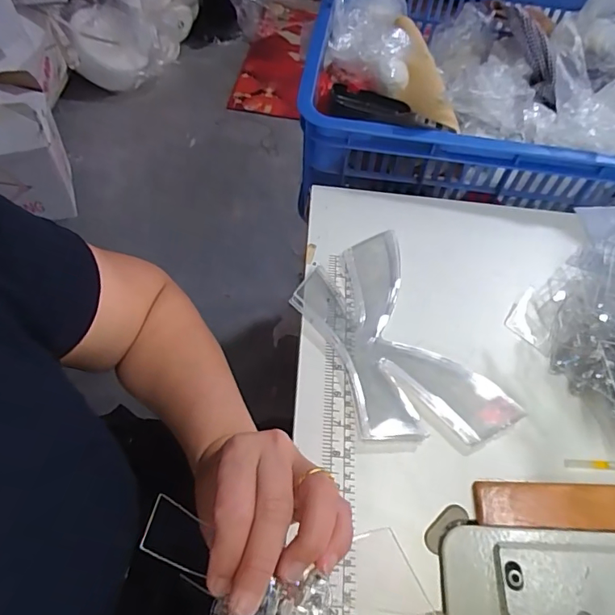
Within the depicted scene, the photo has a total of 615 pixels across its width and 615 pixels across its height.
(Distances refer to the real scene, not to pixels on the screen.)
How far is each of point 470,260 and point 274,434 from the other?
0.32 meters

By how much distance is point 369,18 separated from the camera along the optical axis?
69.3 centimetres

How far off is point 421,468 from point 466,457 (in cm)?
3.9

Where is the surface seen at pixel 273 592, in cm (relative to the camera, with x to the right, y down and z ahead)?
(-1.7, 13.9, 23.7)

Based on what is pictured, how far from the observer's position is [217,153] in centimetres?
168.1

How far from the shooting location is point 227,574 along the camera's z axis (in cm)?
23.4

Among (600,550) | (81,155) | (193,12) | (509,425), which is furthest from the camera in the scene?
(193,12)

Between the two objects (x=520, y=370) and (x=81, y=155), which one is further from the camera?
(x=81, y=155)

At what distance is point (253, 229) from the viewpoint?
4.930 ft

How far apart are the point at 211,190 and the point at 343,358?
4.214ft

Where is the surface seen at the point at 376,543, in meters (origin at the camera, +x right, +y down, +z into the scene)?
(0.051, 0.173, 0.356)

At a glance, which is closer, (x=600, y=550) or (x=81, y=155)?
(x=600, y=550)

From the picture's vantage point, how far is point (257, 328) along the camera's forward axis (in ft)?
4.25

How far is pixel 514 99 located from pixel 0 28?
119.7 cm

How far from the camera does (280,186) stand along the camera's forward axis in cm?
154.3

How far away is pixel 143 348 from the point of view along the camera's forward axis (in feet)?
1.27

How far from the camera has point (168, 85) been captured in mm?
1835

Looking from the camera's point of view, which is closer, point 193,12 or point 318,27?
point 318,27

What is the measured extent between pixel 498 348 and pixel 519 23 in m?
0.51

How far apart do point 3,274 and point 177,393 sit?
0.15 meters

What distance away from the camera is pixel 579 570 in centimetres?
33.8

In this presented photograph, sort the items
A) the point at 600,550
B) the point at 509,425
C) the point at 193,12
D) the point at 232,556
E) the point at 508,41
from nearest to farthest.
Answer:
the point at 232,556
the point at 600,550
the point at 509,425
the point at 508,41
the point at 193,12

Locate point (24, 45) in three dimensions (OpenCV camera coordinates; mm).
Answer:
(-734, -679, 1260)
